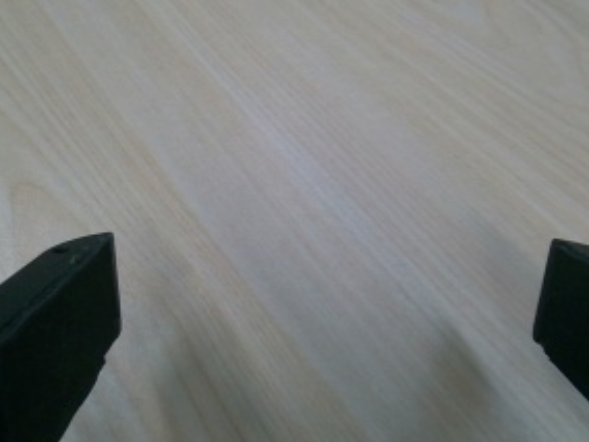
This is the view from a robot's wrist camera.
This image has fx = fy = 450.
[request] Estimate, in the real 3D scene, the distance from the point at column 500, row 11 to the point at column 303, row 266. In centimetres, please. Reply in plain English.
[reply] Going straight from the point at column 500, row 11 to the point at column 303, row 266 covers 13.0cm.
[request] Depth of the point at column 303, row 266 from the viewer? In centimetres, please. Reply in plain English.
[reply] Measured from the camera, the point at column 303, row 266 is 12.4cm away.
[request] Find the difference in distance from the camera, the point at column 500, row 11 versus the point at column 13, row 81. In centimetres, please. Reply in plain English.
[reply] The distance from the camera to the point at column 500, row 11 exceeds that to the point at column 13, row 81 by 2.4cm.
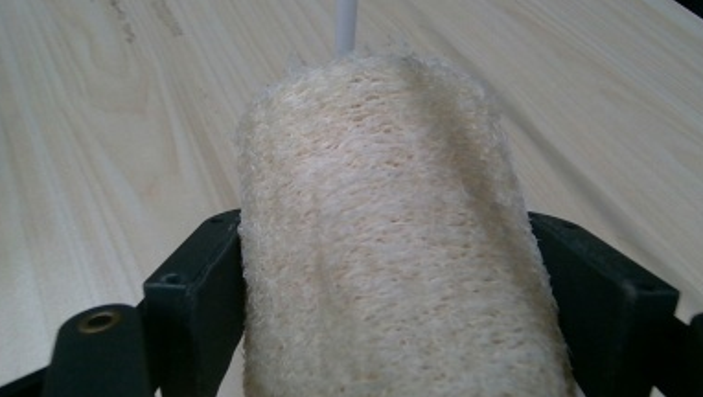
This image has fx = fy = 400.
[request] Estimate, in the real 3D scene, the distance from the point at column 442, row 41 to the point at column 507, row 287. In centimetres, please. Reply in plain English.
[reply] Going straight from the point at column 442, row 41 to the point at column 507, row 287 covers 22.0cm.
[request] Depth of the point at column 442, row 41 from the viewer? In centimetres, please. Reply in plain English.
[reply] Measured from the camera, the point at column 442, row 41 is 25.2cm away.
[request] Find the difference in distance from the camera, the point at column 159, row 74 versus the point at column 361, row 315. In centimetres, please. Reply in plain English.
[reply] The distance from the camera to the point at column 159, row 74 exceeds that to the point at column 361, row 315 by 16.0cm.
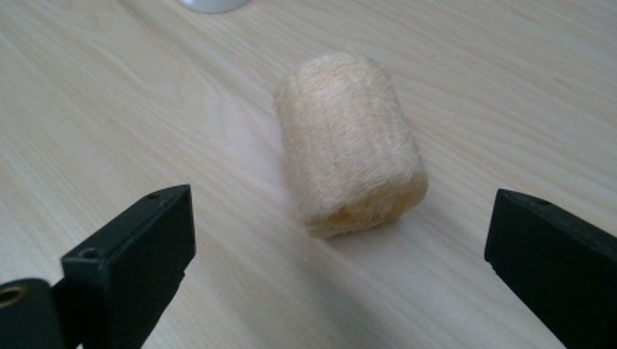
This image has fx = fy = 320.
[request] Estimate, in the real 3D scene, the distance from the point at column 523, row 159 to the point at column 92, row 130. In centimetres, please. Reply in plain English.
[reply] Going straight from the point at column 523, row 159 to the point at column 92, row 130 covers 27.1cm.
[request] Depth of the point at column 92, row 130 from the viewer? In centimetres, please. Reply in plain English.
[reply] Measured from the camera, the point at column 92, row 130 is 19.6cm away.
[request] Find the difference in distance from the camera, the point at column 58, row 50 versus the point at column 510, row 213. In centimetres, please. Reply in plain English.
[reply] The distance from the camera to the point at column 58, row 50 exceeds that to the point at column 510, row 213 by 14.8cm.
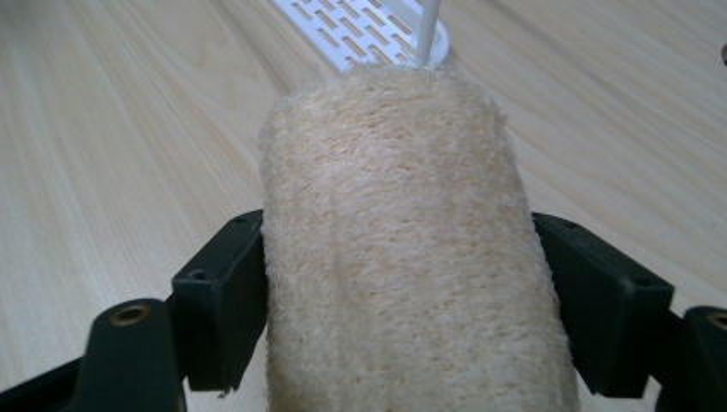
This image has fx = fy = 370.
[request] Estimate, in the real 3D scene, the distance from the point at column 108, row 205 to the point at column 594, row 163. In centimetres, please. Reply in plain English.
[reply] Going straight from the point at column 108, row 205 to the point at column 594, row 163 covers 25.0cm.
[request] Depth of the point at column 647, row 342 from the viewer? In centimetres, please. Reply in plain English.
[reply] Measured from the camera, the point at column 647, row 342 is 6.5cm away.
